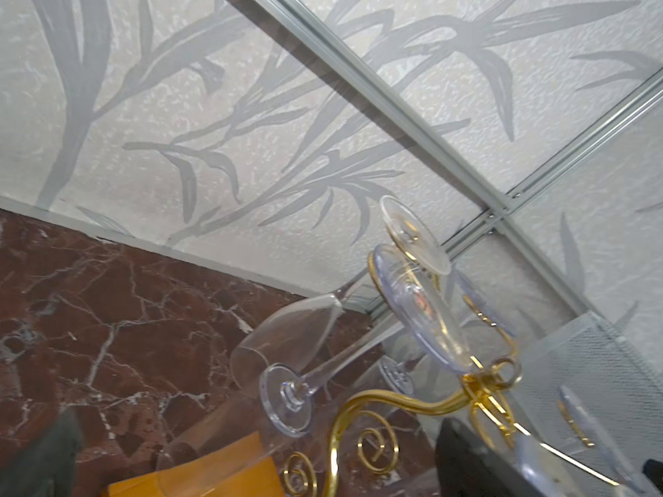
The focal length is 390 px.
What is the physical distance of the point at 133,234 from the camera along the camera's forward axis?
58.2 centimetres

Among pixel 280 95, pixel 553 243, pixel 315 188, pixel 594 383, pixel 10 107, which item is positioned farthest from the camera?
pixel 553 243

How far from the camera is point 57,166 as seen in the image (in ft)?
1.49

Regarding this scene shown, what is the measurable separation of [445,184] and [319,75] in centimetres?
39.5

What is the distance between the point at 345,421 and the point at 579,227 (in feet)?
2.40

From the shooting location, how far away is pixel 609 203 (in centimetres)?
85.3

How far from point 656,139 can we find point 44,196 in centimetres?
105.1

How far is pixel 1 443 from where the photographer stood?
30.1cm

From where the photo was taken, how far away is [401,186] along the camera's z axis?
0.79 metres

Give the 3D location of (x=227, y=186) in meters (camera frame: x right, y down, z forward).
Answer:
(-0.172, -0.095, 0.606)

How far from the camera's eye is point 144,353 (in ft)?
1.52

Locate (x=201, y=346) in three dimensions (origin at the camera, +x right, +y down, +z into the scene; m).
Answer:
(-0.190, 0.132, 0.544)

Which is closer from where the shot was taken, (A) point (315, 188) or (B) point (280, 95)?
(B) point (280, 95)

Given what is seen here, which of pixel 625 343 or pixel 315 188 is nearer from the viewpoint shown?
pixel 315 188

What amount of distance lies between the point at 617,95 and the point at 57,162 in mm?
986

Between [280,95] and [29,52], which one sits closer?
[29,52]

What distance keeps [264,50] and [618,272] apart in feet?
2.41

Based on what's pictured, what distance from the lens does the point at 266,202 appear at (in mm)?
666

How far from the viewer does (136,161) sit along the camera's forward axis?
501mm

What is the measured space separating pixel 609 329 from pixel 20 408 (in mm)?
865

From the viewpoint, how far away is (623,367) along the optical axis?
2.459 feet

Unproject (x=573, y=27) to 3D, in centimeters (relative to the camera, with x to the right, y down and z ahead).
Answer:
(36.3, -32.4, 66.7)

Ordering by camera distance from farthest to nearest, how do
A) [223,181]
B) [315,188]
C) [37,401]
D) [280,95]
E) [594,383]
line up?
[594,383]
[315,188]
[223,181]
[280,95]
[37,401]
